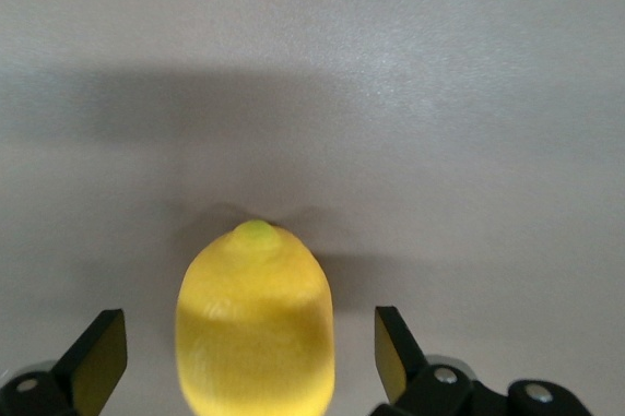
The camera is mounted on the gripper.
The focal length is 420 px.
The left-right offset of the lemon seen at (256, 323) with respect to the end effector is 3 mm to the right.
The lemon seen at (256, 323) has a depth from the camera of 138 mm.
